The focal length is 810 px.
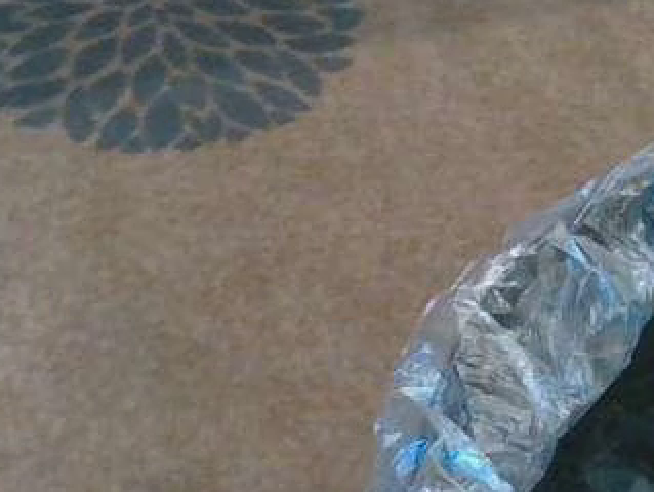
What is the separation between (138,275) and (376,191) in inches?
7.74

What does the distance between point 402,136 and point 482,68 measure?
0.398ft

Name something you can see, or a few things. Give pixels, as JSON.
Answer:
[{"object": "liner", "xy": [525, 343]}]

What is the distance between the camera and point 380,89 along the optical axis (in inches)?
28.41

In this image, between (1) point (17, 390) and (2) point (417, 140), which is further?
(2) point (417, 140)

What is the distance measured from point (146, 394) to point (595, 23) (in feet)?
1.88

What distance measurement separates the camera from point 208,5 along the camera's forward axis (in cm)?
76.5

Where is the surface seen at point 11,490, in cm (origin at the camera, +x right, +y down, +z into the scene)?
(-18.9, 14.7, 48.0)

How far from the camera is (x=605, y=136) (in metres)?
0.71

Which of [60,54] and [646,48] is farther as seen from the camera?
[646,48]

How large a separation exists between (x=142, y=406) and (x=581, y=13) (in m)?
0.58

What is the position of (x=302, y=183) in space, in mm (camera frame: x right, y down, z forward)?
(-19, -48, 647)

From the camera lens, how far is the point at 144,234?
1.977 ft

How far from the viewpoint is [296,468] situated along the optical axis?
504 mm

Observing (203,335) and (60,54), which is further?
(60,54)

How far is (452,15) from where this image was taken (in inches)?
31.20

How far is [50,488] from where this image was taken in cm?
48.2

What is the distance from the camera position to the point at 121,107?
2.221 ft
